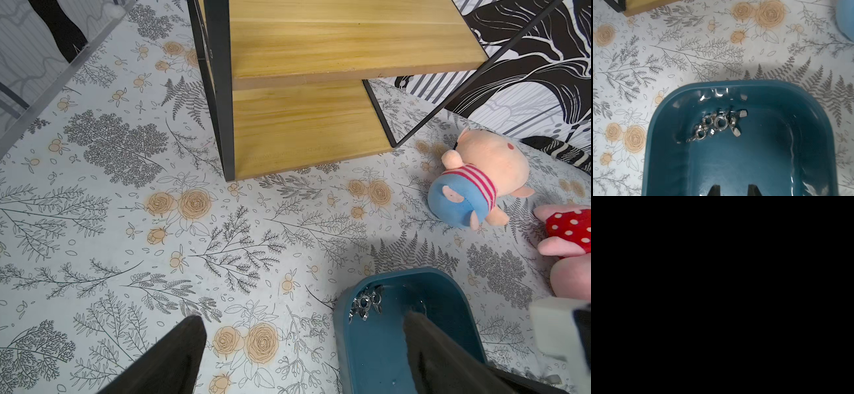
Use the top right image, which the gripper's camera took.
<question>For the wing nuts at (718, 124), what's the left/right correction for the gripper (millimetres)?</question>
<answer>21 millimetres left to line up with the wing nuts at (718, 124).</answer>
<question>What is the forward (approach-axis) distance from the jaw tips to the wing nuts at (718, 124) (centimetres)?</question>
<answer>9.6 centimetres from the fingertips.</answer>
